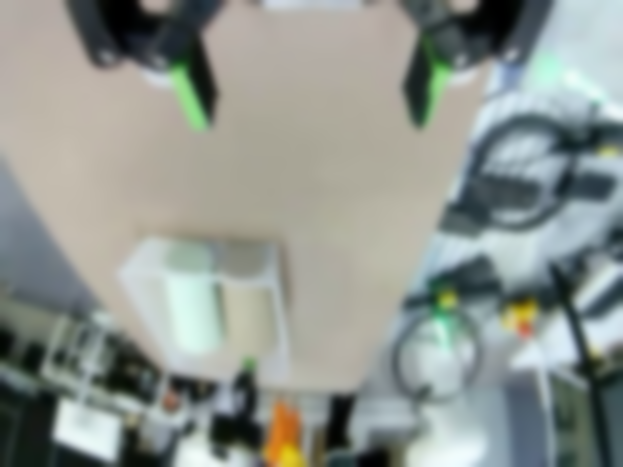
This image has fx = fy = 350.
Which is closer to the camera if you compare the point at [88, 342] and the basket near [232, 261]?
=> basket near [232, 261]
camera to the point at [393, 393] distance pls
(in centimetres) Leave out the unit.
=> 345.9
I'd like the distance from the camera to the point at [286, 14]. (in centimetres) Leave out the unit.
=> 24.7
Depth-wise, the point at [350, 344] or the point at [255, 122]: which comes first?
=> point at [255, 122]
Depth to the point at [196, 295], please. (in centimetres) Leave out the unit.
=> 44.0
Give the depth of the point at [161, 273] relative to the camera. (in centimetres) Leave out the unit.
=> 40.3
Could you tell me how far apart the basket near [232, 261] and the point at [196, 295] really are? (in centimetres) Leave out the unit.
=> 7.3
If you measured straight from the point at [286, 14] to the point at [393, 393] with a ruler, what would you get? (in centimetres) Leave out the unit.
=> 390.5
